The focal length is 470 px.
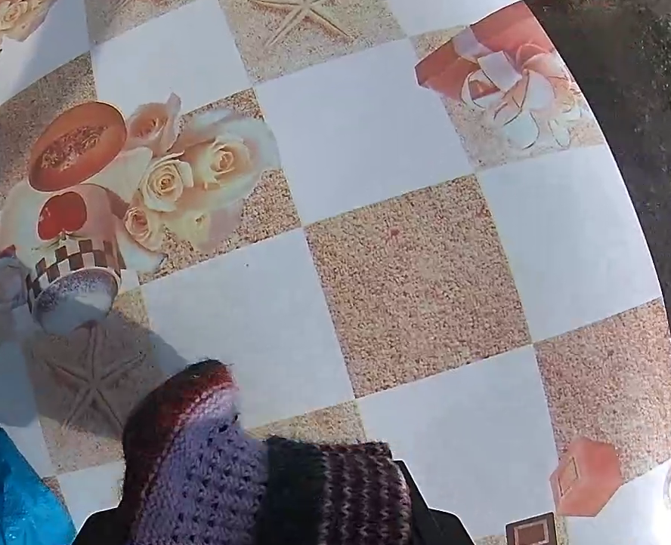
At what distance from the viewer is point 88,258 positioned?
0.634 ft

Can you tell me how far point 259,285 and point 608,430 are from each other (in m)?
0.159

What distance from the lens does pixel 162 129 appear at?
0.196 metres

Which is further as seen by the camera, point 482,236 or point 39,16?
point 39,16

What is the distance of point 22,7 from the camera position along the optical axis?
22.0 centimetres

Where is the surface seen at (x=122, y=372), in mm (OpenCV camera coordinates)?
(-93, 42, 186)

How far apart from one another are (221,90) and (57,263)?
0.366 ft

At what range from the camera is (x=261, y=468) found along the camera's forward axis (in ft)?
0.296

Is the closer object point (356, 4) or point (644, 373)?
point (644, 373)

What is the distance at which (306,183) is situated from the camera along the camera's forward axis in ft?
0.610

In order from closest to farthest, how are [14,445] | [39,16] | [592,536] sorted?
[592,536] < [14,445] < [39,16]

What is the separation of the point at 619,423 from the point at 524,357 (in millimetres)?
56

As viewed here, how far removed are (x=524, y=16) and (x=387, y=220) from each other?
0.420ft

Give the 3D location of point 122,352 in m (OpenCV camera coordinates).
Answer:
(-0.093, 0.033, 0.187)

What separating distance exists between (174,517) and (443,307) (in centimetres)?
12.7

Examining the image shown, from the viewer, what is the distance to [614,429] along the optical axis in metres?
0.165

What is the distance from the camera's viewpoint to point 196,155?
193 mm

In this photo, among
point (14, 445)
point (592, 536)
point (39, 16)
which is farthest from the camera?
point (39, 16)

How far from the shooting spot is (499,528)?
0.164 meters

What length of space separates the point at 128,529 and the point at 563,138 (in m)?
0.206

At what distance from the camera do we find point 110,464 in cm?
18.2

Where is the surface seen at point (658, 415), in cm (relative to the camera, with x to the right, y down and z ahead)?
(14.6, 5.4, 16.3)
